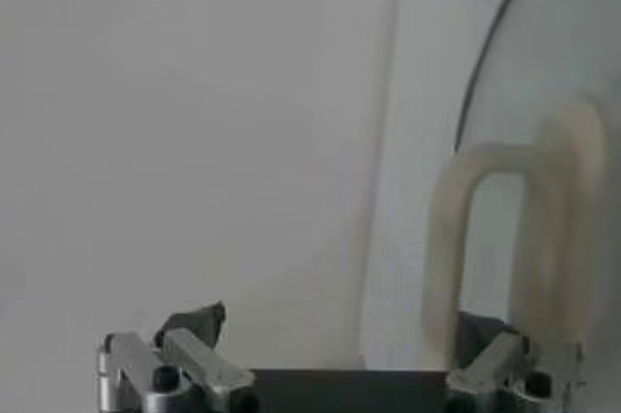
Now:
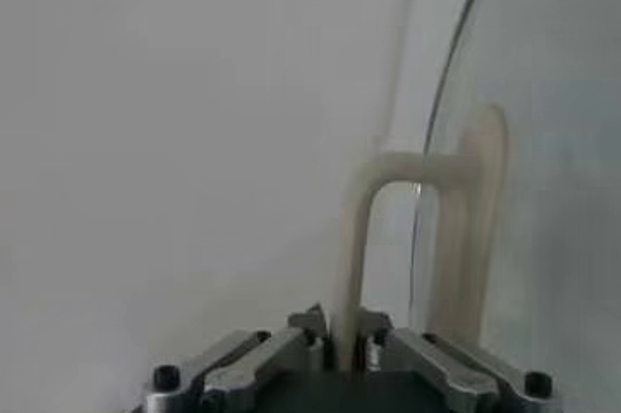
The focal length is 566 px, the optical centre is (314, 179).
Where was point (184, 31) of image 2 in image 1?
[162, 61]
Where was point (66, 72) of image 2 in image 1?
[42, 110]
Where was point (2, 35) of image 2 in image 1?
out of view
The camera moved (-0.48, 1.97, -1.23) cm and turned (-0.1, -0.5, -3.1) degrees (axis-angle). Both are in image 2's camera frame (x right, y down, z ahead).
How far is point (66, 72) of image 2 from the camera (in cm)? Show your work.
Match in image 1: (42, 110)
Lens distortion: small
Without the rotation = (42, 110) rotated by (0.1, 0.5, 3.1) degrees = (52, 95)
Parallax in y = 95 - 72 = 23 px
Pixels from centre = 95 - 179 = -84 px
Depth = (focal length * move down - pixels from centre * move ahead) / parallax = (566 * 1.97 - (-84) * (-1.23)) / 23 = (1115.02 - 103.32) / 23 = 1011.7 / 23 = 44.0 cm
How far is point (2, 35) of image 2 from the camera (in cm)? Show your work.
Match in image 1: out of view, so can't triangulate
Depth: about 42.5 cm
